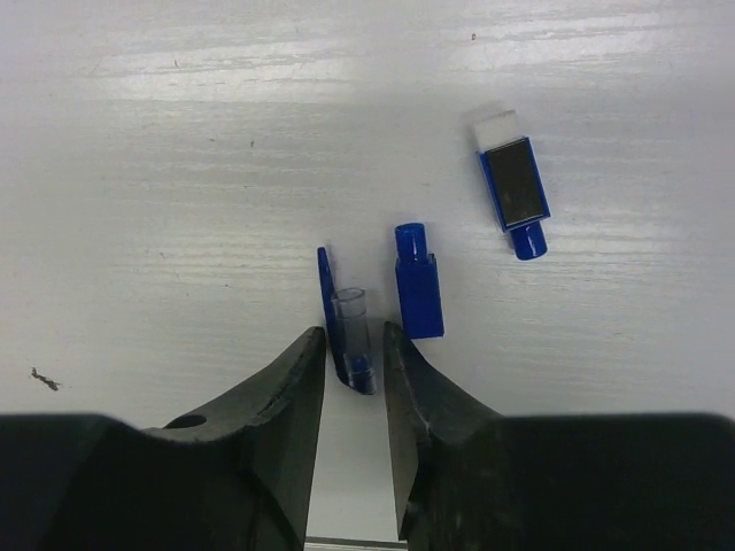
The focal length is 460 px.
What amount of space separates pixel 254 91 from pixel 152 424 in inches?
5.05

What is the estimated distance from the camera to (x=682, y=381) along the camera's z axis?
144mm

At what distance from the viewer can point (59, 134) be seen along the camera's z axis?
0.14 metres

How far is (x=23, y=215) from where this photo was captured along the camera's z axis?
0.15 m

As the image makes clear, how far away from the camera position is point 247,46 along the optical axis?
0.407 ft

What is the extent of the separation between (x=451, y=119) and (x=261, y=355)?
9.8 centimetres

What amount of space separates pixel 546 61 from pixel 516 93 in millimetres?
10

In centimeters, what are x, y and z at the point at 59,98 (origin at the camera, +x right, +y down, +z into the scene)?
(-9.3, -5.4, 13.4)

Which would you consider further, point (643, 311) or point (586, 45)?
point (643, 311)

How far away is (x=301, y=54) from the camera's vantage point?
0.12m

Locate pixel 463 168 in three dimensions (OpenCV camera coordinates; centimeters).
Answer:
(2.7, -3.2, 12.9)

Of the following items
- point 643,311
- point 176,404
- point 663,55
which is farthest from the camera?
point 176,404

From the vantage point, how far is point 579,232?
132 mm

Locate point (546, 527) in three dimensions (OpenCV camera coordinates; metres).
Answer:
(0.012, 0.016, 0.029)

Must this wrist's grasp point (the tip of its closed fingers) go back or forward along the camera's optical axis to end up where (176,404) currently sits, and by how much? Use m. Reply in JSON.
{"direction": "forward", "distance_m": 0.019}

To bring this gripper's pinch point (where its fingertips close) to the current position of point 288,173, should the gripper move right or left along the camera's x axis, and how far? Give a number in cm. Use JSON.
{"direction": "left", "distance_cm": 1.9}

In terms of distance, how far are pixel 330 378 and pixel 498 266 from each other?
0.224 feet

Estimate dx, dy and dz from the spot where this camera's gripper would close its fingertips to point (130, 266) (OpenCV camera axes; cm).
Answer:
(-7.5, -2.3, 0.2)

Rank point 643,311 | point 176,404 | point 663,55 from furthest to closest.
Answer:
point 176,404 > point 643,311 > point 663,55

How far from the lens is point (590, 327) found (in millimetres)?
141

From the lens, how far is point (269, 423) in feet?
0.24

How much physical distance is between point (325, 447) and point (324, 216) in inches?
3.42

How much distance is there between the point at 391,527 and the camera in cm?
17.8

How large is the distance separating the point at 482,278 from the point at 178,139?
101mm

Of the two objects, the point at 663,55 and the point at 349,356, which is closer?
the point at 663,55

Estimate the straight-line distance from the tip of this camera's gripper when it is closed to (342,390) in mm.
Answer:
22

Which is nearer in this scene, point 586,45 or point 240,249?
point 586,45
